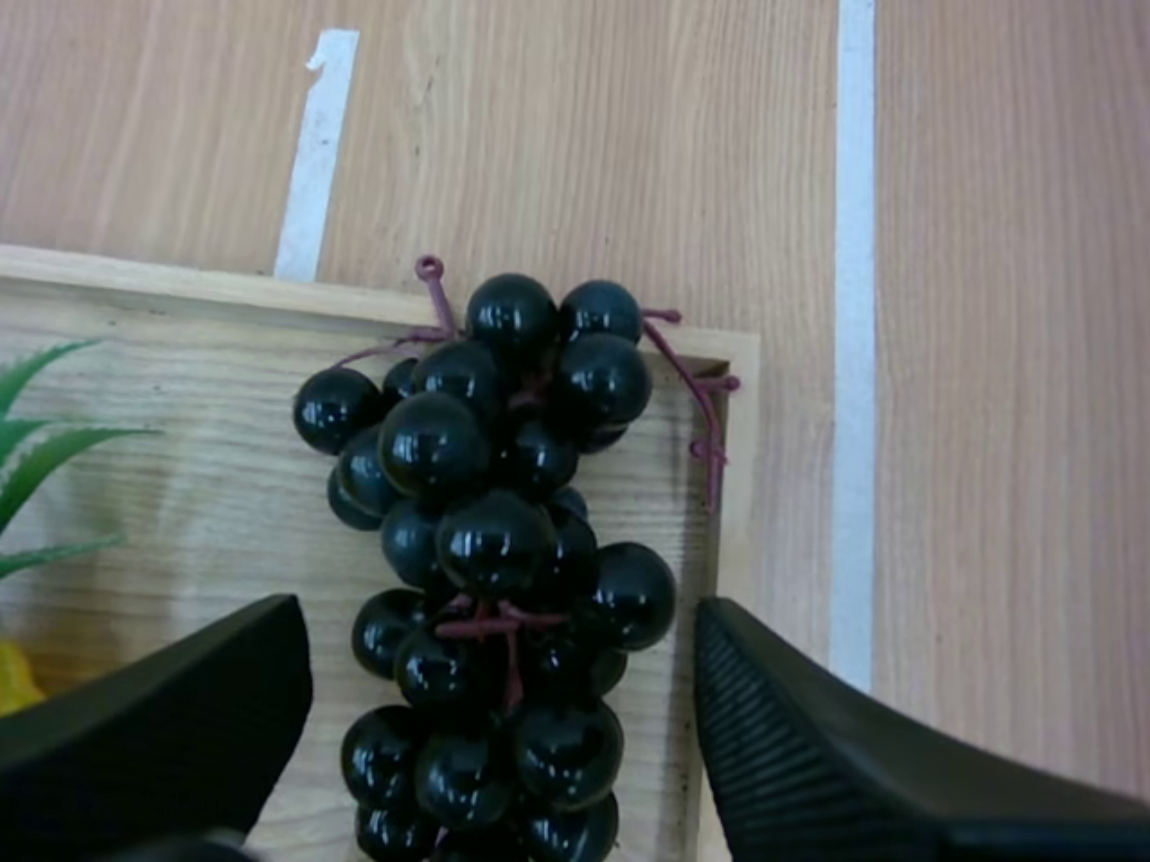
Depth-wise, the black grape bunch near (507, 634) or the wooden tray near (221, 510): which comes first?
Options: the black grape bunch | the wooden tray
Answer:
the black grape bunch
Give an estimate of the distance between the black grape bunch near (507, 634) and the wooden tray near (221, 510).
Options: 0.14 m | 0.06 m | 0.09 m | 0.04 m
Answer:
0.09 m
